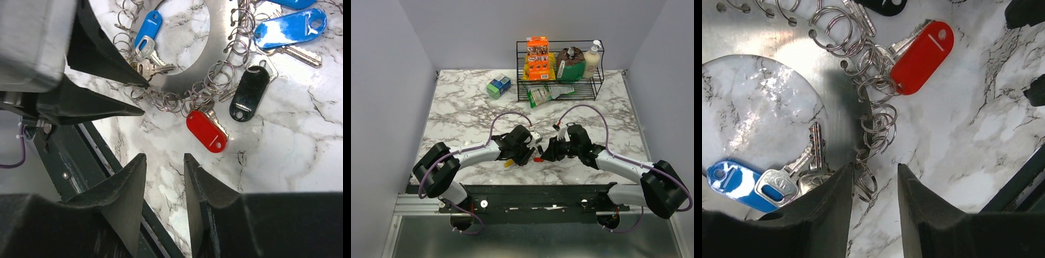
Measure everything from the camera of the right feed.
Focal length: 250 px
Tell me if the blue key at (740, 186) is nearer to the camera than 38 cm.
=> yep
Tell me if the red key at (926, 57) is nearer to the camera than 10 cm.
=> nope
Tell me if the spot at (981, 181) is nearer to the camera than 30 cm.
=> yep
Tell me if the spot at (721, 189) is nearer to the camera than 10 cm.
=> nope
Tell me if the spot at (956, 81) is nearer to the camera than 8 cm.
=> nope
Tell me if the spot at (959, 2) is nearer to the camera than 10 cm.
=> nope
